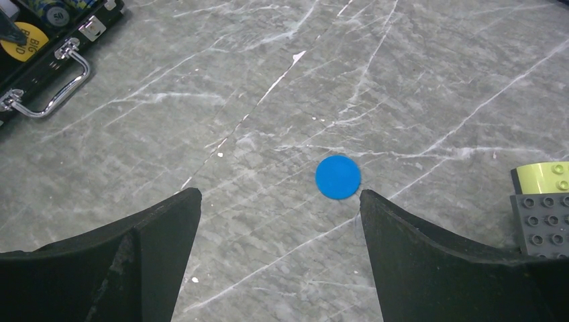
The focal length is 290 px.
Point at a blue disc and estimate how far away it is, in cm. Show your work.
Location: (338, 177)
Edges: (315, 177), (360, 177)
Span in the image = 360 - 315 = 45 px
True span ≈ 5.0 cm
Depth = focal length * true span / span in the image = 290 * 5.0 / 45 = 32.2 cm
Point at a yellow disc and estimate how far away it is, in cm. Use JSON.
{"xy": [20, 51], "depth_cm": 37.5}
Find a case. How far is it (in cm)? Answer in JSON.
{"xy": [26, 76], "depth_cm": 37.0}
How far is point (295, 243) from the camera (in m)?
0.315
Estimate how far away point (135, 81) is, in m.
0.395
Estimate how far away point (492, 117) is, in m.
0.336
